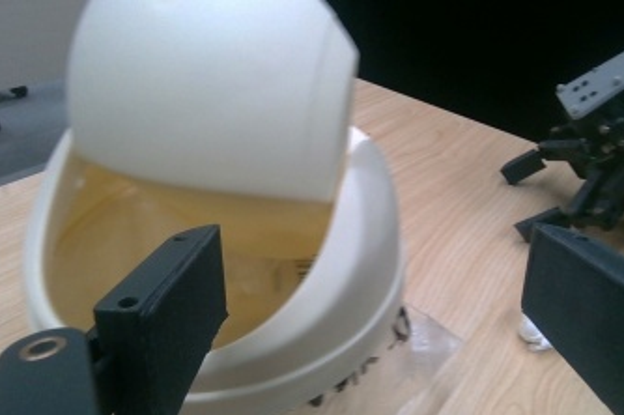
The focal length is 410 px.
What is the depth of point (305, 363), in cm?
11.2
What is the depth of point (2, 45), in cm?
116.3
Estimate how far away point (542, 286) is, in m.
0.093
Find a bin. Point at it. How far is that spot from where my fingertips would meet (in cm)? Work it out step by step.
Where the fingertips would meet: pixel (367, 251), depth ≈ 11.4 cm
Bin: pixel (309, 307), depth ≈ 10.8 cm
Forward = object depth - fingertip depth = 10.8 - 11.4 = -0.6 cm
Right of the fingertips ≈ -1.6 cm
Down from the fingertips ≈ 1.5 cm
Total distance = √(forward² + right² + down²) = √((-0.6)² + (-1.6)² + 1.5²) = 2.3 cm
